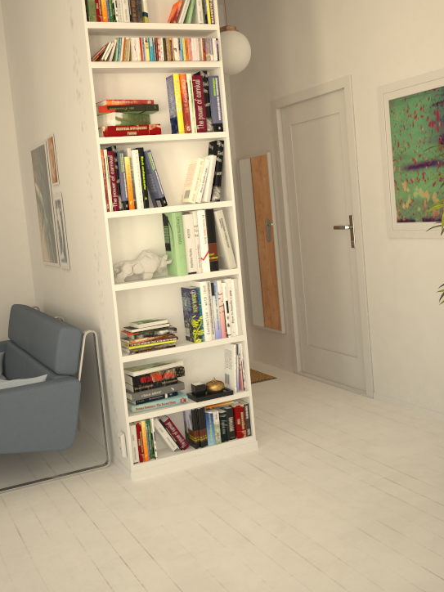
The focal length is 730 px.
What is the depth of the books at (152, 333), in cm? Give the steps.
Endpoints: (122, 337), (176, 330)
Actual size ≈ 28.2 cm
Size in pixels = √((176 - 122)² + (337 - 330)²) = 54 px
Depth = focal length · actual size / size in pixels = 730 · 28.2 / 54 = 381.2 cm
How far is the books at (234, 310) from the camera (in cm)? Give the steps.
Endpoints: (232, 278), (238, 335)
Actual size ≈ 30.9 cm
Size in pixels = √((238 - 232)² + (335 - 278)²) = 57 px
Depth = focal length · actual size / size in pixels = 730 · 30.9 / 57 = 395.7 cm
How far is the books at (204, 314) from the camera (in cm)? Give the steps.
Endpoints: (199, 281), (204, 340)
Actual size ≈ 31.6 cm
Size in pixels = √((204 - 199)² + (340 - 281)²) = 59 px
Depth = focal length · actual size / size in pixels = 730 · 31.6 / 59 = 391.0 cm
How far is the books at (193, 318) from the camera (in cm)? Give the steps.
Endpoints: (190, 287), (195, 342)
Actual size ≈ 29.4 cm
Size in pixels = √((195 - 190)² + (342 - 287)²) = 55 px
Depth = focal length · actual size / size in pixels = 730 · 29.4 / 55 = 390.2 cm
